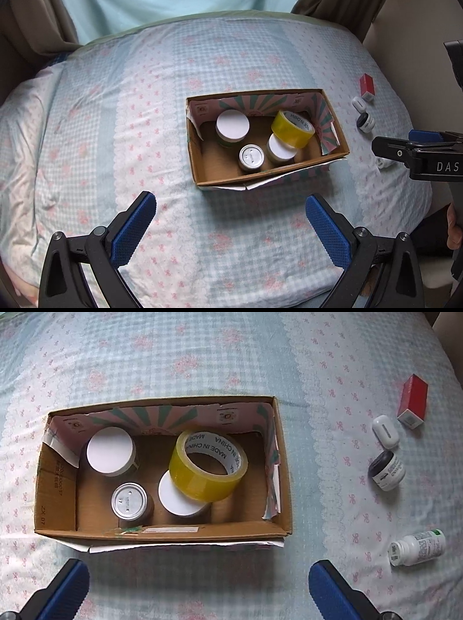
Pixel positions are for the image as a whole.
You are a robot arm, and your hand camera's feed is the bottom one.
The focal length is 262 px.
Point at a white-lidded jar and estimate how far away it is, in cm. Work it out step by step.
Location: (110, 451)
Edge pixels: (94, 469), (129, 434)
Span in the image = sqrt((129 - 94)^2 + (469 - 434)^2) = 49 px
Real span ≈ 7.0 cm
Depth = focal length * real span / span in the image = 262 * 7.0 / 49 = 37.4 cm
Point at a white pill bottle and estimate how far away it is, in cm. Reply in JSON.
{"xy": [417, 547], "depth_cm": 28.6}
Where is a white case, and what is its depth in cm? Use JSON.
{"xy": [384, 429], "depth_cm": 35.1}
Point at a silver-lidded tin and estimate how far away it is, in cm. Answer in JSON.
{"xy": [130, 501], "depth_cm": 35.0}
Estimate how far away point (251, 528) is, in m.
0.298
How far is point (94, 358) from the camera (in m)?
0.453
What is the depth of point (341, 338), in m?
0.409
